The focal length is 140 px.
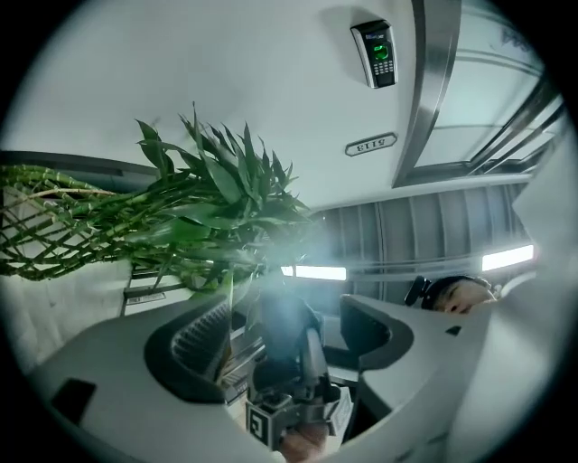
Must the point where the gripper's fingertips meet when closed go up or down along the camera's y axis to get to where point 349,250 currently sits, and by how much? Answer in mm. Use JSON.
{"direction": "down", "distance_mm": 263}

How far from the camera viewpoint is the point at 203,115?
1.049ft

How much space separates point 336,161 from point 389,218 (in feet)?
5.203

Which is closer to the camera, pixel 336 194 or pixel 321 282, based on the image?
pixel 336 194

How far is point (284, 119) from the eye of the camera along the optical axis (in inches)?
16.14

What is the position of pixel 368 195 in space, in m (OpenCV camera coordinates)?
(0.965, -0.418, 1.487)

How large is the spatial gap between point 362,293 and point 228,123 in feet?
8.201

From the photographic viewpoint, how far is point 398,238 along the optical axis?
1.659 m

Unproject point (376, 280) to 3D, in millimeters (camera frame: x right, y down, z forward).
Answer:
(1313, 753, 1765)

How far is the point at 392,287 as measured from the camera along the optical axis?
167.4cm

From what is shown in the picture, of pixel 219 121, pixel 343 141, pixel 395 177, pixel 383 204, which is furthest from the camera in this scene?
pixel 383 204

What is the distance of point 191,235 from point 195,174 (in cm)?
34.6

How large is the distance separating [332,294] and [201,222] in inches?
97.32

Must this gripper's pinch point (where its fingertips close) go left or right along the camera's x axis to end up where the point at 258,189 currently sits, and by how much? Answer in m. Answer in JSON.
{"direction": "left", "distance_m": 0.084}

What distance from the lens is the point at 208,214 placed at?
210 mm

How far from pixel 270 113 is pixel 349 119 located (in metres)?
0.298

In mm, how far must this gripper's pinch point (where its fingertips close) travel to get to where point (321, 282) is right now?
2444

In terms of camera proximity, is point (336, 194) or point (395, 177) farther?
point (336, 194)

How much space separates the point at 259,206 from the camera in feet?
1.231

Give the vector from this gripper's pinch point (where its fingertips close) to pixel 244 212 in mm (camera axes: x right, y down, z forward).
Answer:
(-103, -91, 176)

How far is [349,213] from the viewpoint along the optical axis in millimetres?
2075

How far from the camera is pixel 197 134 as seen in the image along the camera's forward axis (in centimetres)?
20.2

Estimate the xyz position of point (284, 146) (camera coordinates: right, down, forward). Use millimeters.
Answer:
(-18, -382, 568)

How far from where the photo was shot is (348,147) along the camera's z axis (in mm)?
587

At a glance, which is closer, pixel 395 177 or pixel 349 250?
pixel 395 177

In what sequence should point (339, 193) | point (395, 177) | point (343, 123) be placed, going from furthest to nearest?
point (339, 193) → point (395, 177) → point (343, 123)

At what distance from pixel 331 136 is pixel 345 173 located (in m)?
0.434
